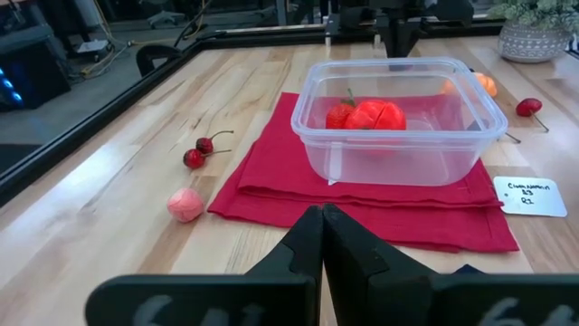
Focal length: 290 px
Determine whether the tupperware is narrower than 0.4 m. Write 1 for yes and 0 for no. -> 1
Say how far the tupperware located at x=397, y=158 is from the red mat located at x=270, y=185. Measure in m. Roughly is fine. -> 0.12
